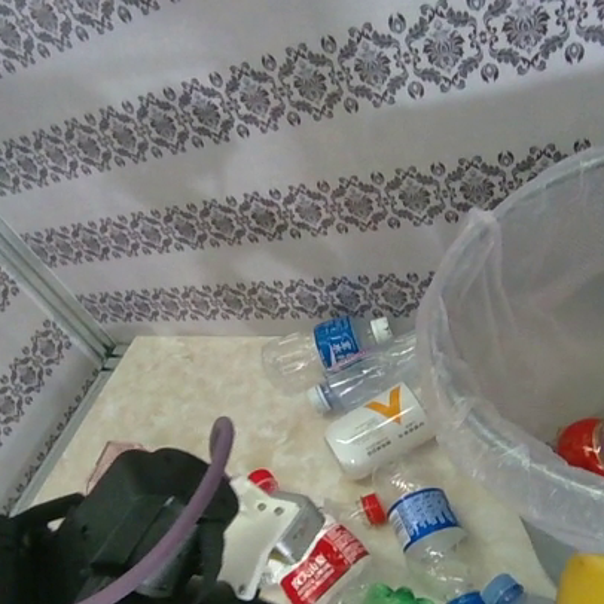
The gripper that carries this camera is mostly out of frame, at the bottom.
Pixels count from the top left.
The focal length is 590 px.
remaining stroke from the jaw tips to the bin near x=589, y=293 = 360 millimeters
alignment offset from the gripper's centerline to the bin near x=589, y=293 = 251 millimeters to the right, 75 millimeters down
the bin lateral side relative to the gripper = right
